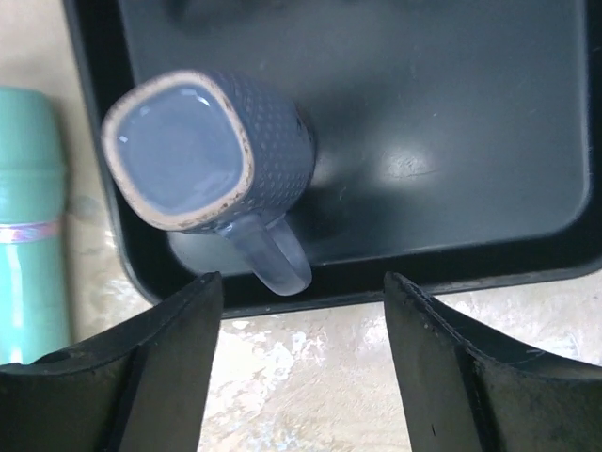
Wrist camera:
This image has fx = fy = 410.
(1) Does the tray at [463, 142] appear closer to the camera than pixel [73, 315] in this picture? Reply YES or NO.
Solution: YES
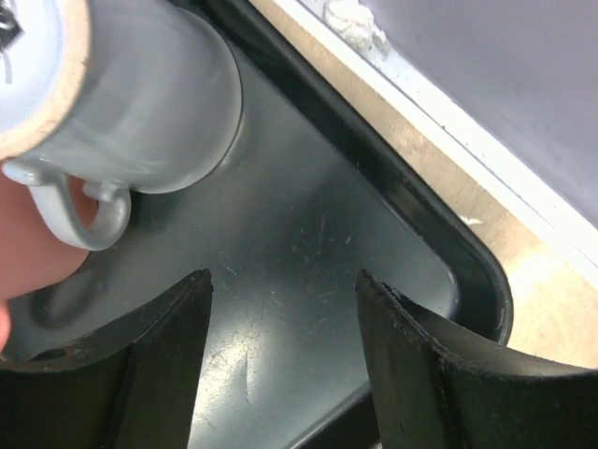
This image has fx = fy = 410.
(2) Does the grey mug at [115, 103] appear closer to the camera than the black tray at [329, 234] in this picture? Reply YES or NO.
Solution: YES
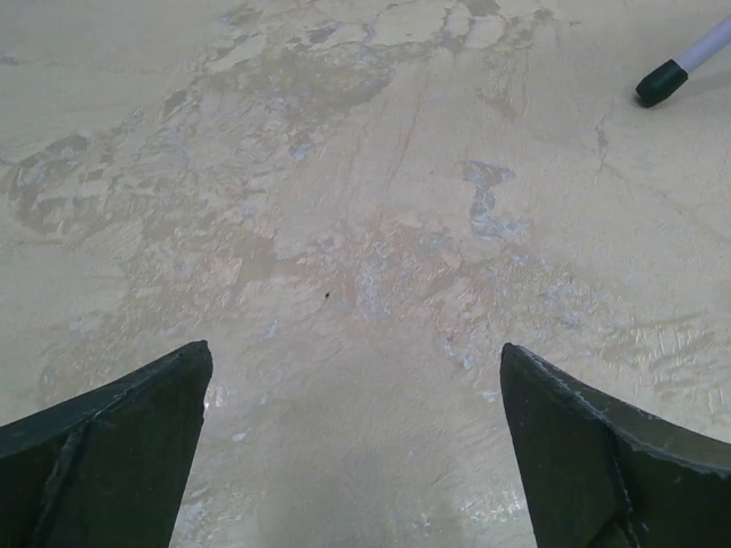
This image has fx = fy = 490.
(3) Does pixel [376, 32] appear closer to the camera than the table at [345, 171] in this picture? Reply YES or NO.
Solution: NO
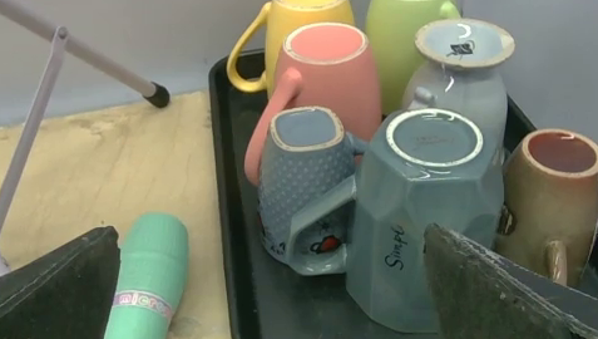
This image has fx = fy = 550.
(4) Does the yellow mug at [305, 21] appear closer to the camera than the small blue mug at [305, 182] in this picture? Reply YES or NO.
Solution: NO
